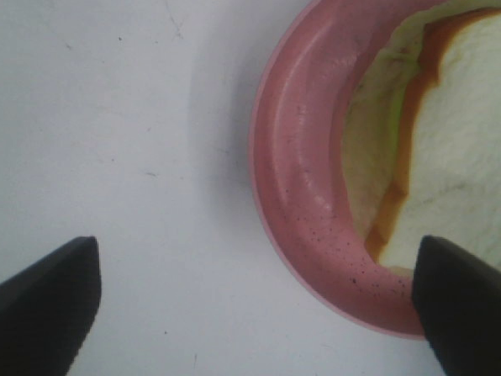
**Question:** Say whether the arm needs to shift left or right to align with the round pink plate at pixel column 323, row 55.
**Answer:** From what I can see, right.

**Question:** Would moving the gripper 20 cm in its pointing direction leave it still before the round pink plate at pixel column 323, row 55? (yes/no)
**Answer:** no

